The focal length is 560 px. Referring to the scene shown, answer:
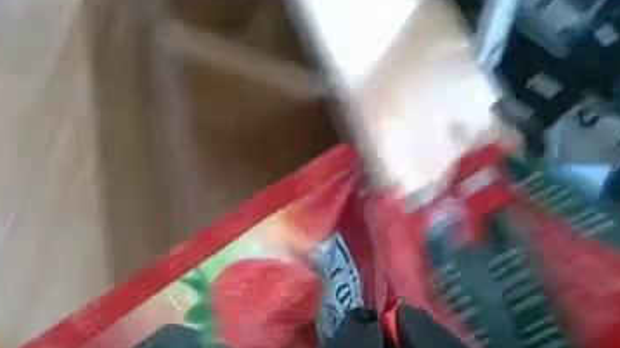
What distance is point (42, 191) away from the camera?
17.4cm

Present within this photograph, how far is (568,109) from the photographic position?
716 millimetres

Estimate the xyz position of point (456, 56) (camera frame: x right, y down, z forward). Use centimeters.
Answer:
(12.6, -10.0, 48.7)

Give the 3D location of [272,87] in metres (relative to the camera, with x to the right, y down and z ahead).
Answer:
(-0.014, -0.033, 0.221)

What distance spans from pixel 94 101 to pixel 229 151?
2.10 inches

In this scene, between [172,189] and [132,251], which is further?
[172,189]

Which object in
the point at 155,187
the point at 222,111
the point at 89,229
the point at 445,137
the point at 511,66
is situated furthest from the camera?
the point at 511,66

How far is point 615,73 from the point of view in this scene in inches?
27.32

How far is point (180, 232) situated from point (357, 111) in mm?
158

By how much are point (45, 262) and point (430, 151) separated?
237mm

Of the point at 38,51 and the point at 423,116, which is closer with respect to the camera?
the point at 38,51

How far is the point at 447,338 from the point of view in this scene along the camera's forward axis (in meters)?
0.086

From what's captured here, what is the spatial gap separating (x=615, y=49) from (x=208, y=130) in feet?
2.064

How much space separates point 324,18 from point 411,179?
13.7cm

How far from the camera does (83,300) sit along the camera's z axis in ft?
0.514

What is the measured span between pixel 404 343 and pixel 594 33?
2.410 feet

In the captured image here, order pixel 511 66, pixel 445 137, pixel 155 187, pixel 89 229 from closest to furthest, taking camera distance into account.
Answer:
pixel 89 229, pixel 155 187, pixel 445 137, pixel 511 66

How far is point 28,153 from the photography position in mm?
180

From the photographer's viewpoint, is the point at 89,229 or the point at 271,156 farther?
the point at 271,156

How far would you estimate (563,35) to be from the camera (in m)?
0.710

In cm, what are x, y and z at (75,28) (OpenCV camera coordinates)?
(-9.4, -5.8, 23.2)

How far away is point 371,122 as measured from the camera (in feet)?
1.057

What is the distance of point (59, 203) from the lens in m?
0.174
